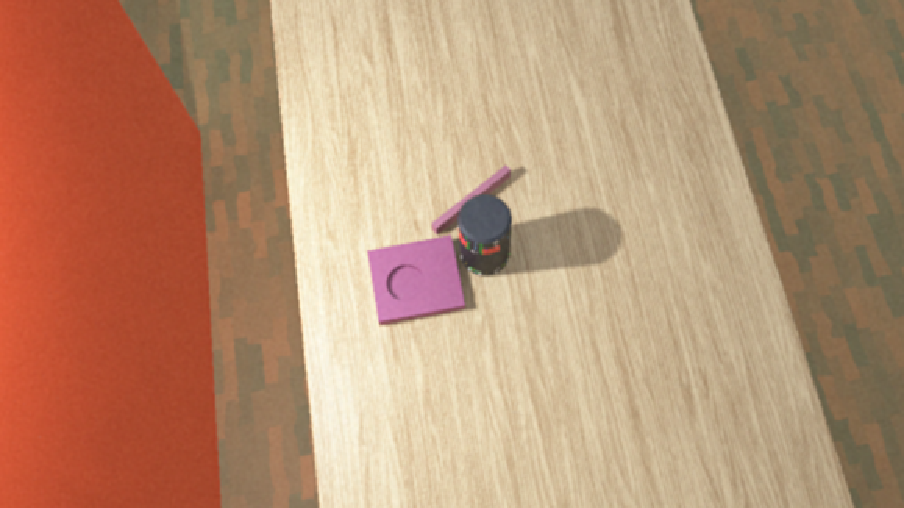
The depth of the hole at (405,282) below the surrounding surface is 0.8 cm.
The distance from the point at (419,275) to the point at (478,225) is 14.0 cm.
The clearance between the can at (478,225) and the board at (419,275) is 0.7 cm.
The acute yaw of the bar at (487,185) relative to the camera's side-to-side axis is 40°.
